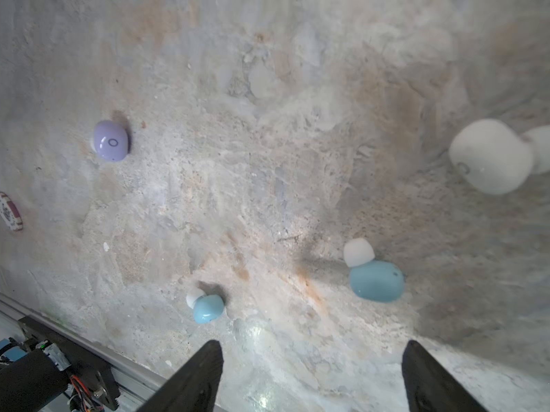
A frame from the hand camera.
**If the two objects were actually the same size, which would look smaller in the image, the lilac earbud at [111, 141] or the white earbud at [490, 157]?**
The lilac earbud.

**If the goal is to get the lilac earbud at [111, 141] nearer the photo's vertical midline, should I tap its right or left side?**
Left.

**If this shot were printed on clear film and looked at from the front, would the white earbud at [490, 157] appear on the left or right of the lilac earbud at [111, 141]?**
Right.

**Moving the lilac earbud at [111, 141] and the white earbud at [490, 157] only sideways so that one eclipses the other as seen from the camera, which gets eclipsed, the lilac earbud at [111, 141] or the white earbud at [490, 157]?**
The lilac earbud.

